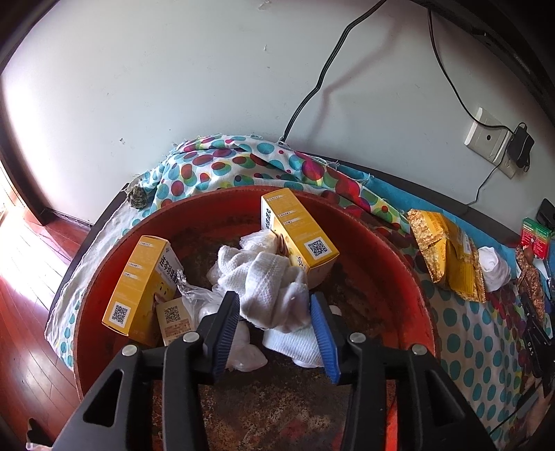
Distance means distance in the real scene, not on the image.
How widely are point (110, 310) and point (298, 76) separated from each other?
0.36 meters

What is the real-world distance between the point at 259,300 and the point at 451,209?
39.9cm

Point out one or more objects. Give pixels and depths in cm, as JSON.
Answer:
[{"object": "round red basin", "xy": [382, 239], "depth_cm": 19.2}, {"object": "crumpled white waffle-weave cloth", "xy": [267, 281], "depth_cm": 13.3}]

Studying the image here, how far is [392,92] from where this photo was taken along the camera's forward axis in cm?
22.5

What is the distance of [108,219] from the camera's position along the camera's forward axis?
420mm

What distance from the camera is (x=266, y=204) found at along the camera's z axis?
194mm

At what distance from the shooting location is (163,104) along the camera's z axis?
0.32 meters

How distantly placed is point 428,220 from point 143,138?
56.5cm

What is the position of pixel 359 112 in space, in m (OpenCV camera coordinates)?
(0.134, -0.199, 0.270)

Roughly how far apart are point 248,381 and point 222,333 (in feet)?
0.33

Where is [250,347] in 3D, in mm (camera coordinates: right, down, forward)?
(-17, 78, 141)

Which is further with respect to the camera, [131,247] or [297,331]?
[131,247]

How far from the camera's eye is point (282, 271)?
14.2 centimetres

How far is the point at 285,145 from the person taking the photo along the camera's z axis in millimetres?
284

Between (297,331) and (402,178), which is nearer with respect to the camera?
(297,331)

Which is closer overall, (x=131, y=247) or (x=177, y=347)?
(x=177, y=347)

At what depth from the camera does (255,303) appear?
128 mm

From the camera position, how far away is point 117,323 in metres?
0.12
